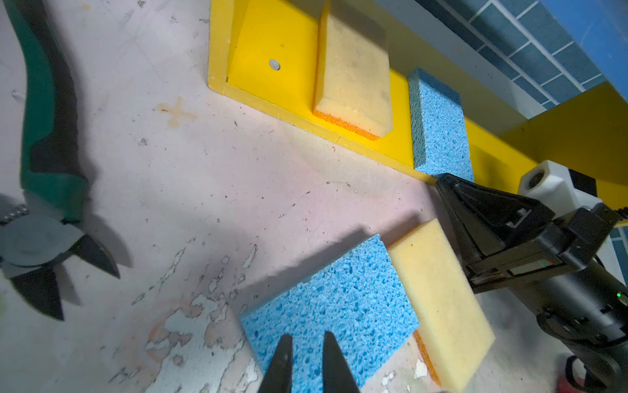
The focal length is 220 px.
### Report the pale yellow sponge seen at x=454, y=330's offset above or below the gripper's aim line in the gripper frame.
Down: 7.5 cm.

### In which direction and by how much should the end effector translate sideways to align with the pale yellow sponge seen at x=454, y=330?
Right: 12.6 cm.

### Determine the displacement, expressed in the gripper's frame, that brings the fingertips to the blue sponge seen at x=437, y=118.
Right: 14.5 cm / up: 6.8 cm / forward: 19.2 cm.

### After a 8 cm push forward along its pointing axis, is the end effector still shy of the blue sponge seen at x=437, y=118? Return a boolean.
True

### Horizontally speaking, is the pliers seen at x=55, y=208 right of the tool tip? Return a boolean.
False

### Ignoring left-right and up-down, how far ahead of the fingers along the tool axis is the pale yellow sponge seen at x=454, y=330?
Approx. 6.0 cm.

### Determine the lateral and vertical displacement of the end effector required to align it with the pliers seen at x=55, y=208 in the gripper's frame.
Left: 11.6 cm / up: 4.4 cm.

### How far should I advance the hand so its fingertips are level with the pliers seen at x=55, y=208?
Approx. 3.4 cm.

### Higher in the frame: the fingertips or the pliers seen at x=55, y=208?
The pliers seen at x=55, y=208.

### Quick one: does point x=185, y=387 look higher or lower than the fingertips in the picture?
Lower.

